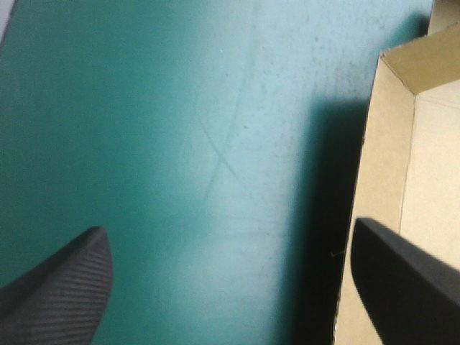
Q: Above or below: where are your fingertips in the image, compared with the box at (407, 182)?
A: below
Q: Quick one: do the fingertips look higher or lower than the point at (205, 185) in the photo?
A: lower
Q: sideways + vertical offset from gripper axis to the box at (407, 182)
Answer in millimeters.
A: right by 177mm and down by 78mm
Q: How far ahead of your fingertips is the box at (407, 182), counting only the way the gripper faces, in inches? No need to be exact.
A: 8in
